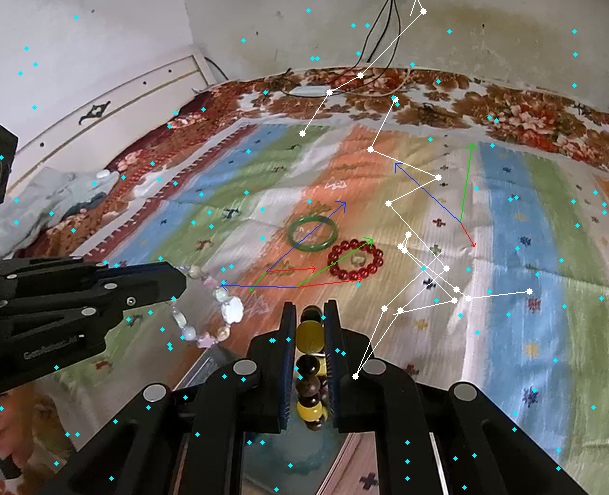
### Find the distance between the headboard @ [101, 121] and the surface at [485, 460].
1182 mm or so.

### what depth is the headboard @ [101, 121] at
About 790 mm.

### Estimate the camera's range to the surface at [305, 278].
Roughly 366 mm from the viewpoint.

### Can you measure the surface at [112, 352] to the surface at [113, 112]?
approx 930 mm

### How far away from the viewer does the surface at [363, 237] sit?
Depth: 402 mm.

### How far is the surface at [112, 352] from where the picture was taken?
Close to 305 mm.

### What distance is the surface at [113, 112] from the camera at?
Its depth is about 821 mm.

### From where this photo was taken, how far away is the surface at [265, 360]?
It's roughly 83 mm from the lens.

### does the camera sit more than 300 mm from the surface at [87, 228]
Yes.

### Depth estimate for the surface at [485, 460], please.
Approximately 39 mm.

